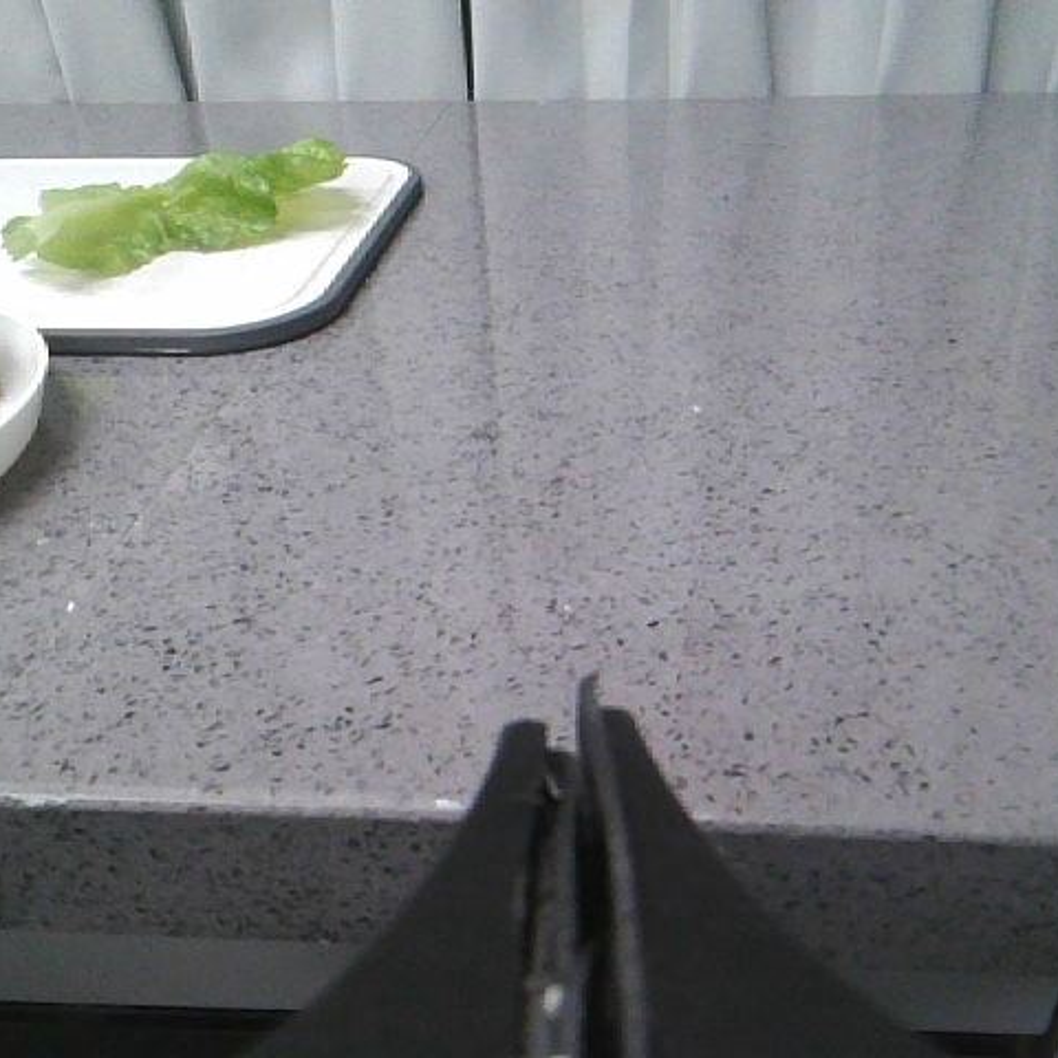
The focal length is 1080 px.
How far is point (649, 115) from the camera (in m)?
0.685
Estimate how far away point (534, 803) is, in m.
0.094
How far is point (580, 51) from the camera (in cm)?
72.8
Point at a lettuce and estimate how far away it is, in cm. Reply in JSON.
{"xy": [100, 230], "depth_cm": 42.8}
